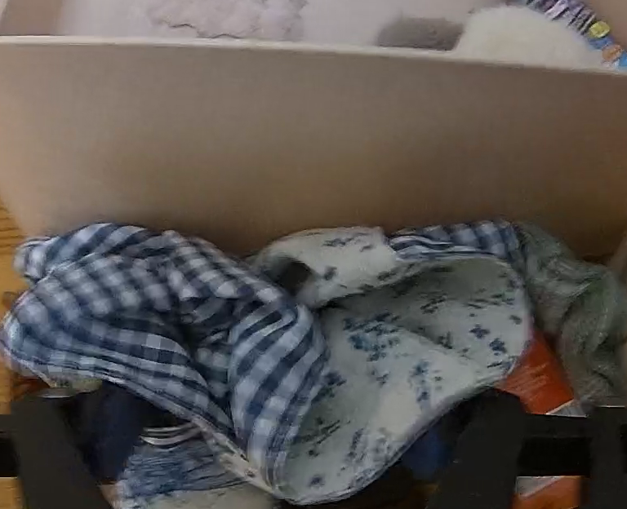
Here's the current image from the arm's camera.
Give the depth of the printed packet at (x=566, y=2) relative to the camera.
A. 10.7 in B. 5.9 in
A
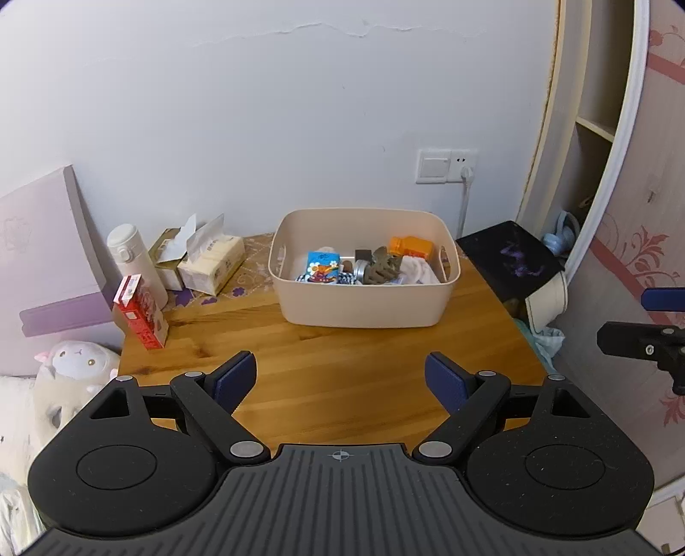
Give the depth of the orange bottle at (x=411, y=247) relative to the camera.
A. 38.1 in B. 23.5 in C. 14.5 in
B
